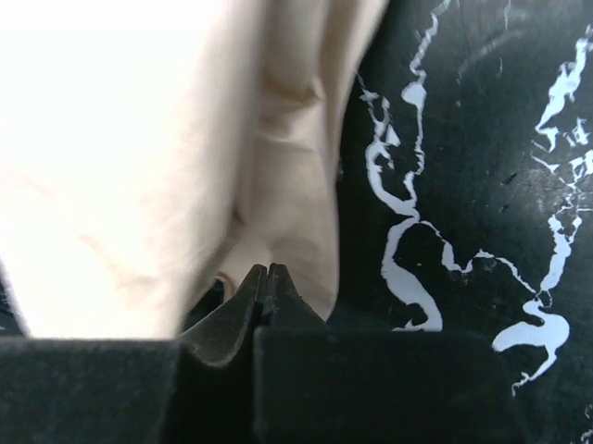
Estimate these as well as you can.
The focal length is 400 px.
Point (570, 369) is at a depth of 13.8 centimeters.
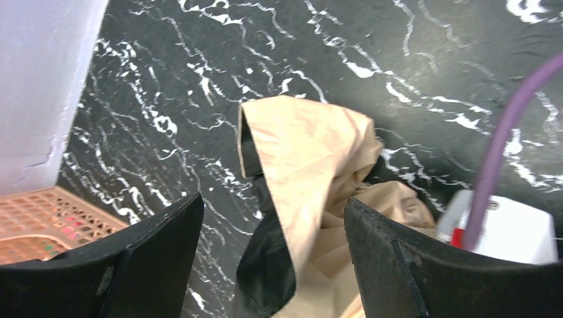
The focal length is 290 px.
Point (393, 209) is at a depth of 22.6 centimeters.
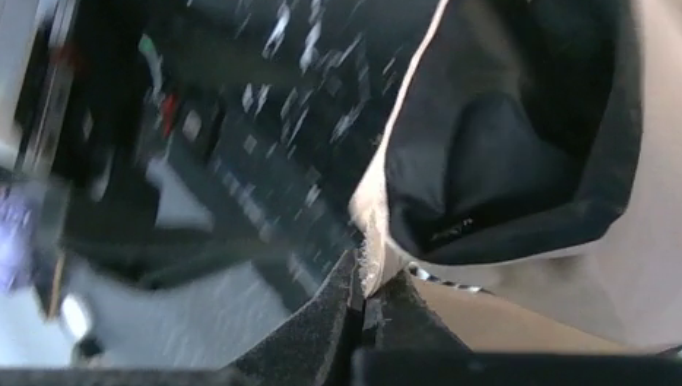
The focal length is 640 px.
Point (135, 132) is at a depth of 32.2 centimeters.
